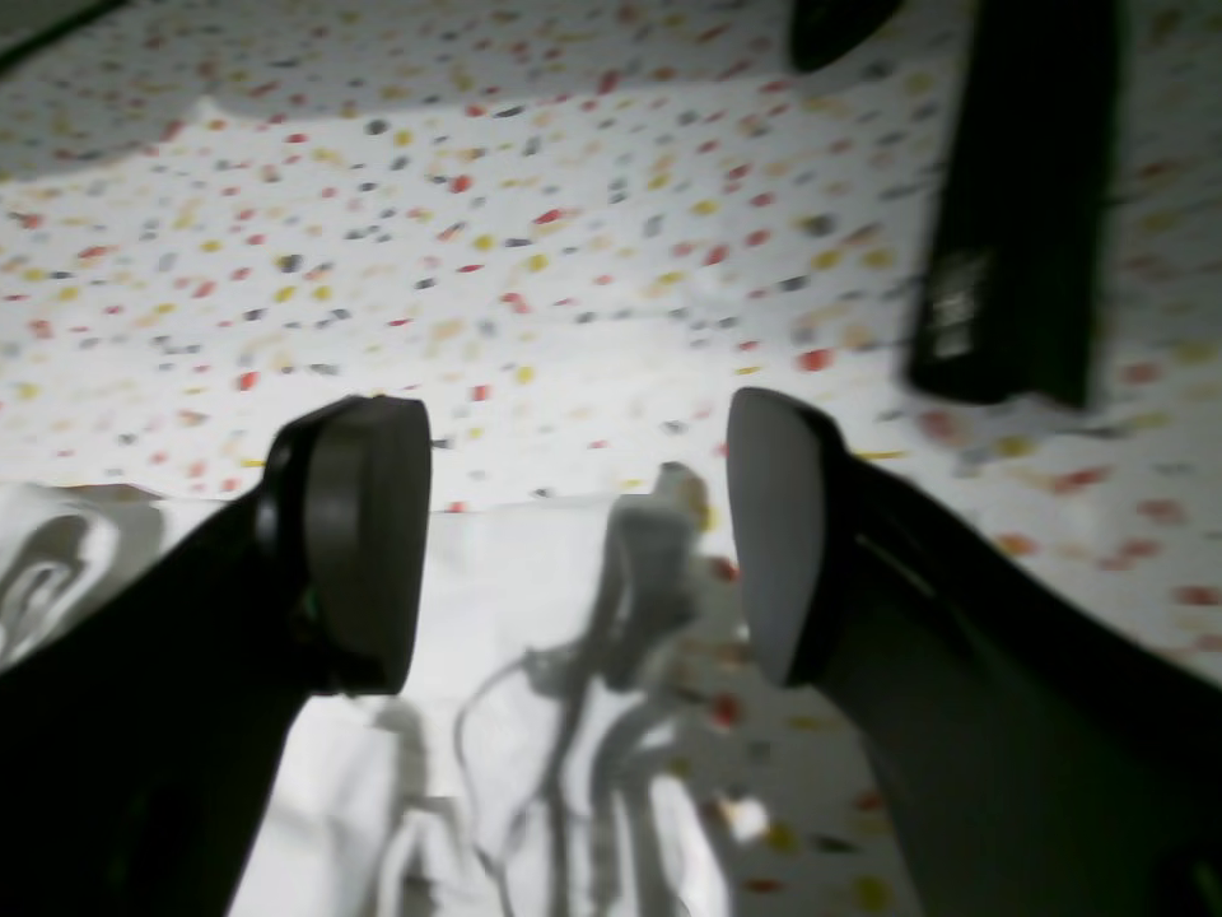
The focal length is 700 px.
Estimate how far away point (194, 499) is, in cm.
37.1
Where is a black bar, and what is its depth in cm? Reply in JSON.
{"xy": [1012, 204], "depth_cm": 32.6}
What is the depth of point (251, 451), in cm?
37.8
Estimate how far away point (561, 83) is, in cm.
44.0
